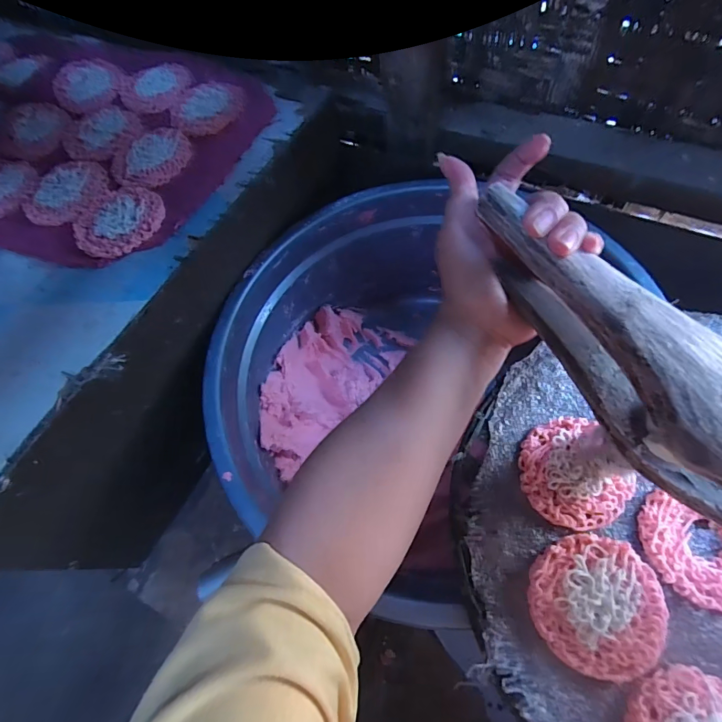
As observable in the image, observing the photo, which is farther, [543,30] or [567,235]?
[543,30]

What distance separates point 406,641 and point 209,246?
1.432ft

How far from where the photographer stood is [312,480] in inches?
8.82

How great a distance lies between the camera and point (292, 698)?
16.0cm

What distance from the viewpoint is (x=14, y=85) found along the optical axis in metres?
0.480

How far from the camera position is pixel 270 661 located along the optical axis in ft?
0.544

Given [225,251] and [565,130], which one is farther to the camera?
[565,130]

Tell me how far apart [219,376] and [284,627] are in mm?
242

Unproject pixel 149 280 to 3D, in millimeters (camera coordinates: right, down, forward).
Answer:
(-178, -67, 347)

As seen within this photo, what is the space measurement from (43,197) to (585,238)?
46.9cm

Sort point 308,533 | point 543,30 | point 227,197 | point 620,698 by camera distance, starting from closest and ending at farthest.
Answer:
point 308,533, point 620,698, point 227,197, point 543,30

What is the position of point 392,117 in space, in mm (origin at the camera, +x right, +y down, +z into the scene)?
(38, -290, 490)

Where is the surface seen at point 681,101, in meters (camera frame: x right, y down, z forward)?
(0.363, -0.294, 0.465)

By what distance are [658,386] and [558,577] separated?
15.1 centimetres

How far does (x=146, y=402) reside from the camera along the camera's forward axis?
15.09 inches

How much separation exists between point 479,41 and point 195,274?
461mm

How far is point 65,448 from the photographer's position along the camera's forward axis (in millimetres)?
316

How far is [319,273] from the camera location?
0.507 metres

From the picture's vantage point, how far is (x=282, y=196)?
0.432 m

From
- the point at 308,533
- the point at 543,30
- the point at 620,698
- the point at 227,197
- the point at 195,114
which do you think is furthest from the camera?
the point at 543,30

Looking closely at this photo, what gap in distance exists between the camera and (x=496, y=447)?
314 millimetres

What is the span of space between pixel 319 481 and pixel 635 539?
0.226 m
